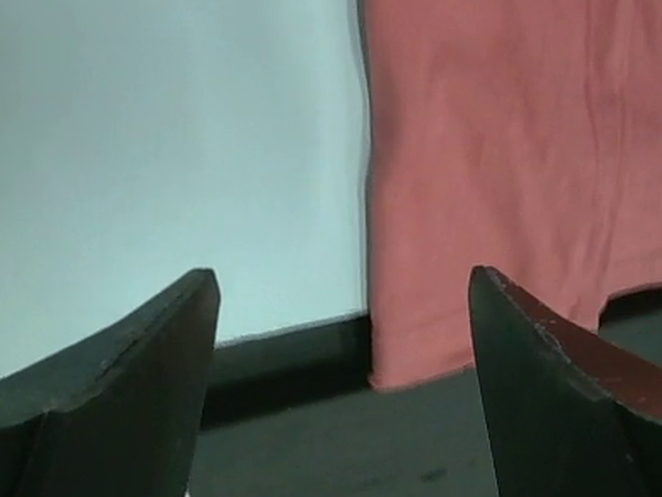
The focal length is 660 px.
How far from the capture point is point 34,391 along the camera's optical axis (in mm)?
82

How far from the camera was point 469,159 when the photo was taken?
27.0 cm

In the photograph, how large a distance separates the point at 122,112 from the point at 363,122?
0.088 m

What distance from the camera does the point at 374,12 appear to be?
231 millimetres

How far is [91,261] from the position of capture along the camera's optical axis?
0.781 ft

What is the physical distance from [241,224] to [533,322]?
0.160 meters

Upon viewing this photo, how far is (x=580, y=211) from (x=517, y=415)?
0.698 ft

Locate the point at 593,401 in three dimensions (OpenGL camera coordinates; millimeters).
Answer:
(30, -17, -76)

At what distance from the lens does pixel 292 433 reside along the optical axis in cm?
29.4

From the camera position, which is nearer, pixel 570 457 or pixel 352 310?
pixel 570 457

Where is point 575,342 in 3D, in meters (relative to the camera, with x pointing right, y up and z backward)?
(0.036, -0.014, -0.097)

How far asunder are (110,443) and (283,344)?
0.636ft

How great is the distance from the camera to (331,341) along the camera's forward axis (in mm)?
287

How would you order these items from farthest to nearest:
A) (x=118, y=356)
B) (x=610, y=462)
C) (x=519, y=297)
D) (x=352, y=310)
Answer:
1. (x=352, y=310)
2. (x=519, y=297)
3. (x=118, y=356)
4. (x=610, y=462)

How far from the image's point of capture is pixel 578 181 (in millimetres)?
294

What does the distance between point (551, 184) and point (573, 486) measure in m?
0.223

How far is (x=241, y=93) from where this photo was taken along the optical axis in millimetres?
230

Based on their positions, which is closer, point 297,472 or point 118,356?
point 118,356

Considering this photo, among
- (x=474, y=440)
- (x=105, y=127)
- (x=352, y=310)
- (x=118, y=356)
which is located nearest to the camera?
(x=118, y=356)

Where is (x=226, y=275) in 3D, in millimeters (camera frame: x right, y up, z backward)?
(-41, -9, -257)

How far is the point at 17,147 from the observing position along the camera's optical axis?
8.41 inches

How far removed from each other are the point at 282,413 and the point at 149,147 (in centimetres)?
13.0

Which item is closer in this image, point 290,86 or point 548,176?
point 290,86
